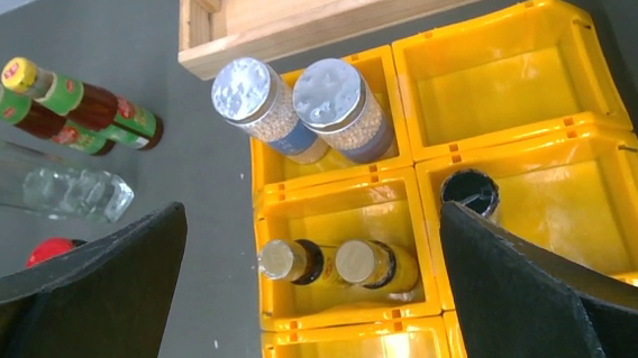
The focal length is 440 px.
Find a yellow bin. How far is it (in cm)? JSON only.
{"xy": [517, 73], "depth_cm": 43.8}
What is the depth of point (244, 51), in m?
0.524
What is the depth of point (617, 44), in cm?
41.6
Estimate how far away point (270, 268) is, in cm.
30.9
